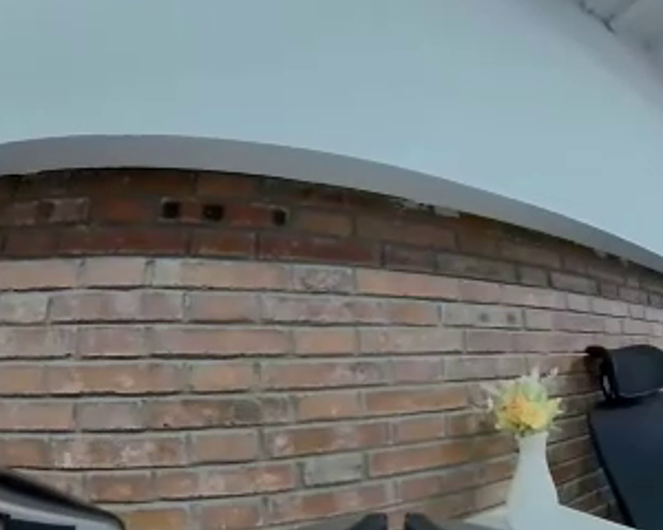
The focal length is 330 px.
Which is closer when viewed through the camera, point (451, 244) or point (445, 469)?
point (445, 469)

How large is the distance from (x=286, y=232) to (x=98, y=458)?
510 millimetres

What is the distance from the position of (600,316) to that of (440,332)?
0.619 metres

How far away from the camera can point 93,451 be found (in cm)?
45.0

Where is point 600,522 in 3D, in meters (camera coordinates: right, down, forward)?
(0.521, 0.482, 0.391)

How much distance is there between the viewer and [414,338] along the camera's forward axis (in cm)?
64.3

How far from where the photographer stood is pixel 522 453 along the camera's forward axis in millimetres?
486

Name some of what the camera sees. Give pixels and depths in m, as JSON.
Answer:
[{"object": "office chair", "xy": [648, 431], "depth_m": 0.559}]

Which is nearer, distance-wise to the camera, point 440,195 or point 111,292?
point 111,292

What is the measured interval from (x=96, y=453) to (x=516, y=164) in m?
0.979

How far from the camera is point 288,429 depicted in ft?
1.743

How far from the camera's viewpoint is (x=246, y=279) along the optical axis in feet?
1.982

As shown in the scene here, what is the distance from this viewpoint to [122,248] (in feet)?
1.879

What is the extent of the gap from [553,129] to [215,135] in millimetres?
814

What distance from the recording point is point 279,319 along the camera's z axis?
0.594 metres

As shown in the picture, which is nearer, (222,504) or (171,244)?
(222,504)

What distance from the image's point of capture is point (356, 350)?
60.8cm

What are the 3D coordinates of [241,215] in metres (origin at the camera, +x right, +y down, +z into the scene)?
(-0.166, -0.094, 0.641)
